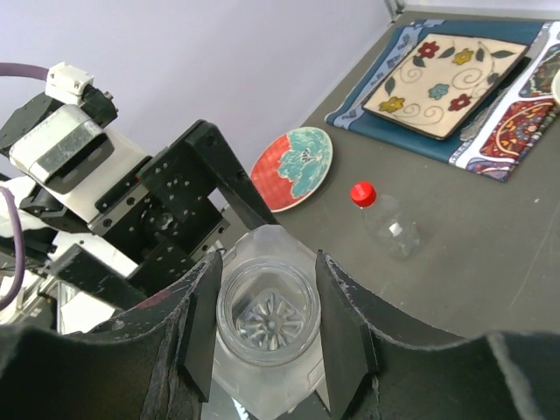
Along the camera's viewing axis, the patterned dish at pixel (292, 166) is 76.0 centimeters out.
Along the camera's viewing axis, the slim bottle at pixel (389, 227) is 45.8 centimeters out.
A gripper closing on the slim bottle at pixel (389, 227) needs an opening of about 5.6 centimeters.
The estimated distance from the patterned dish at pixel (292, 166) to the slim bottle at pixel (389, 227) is 34.7 centimeters.
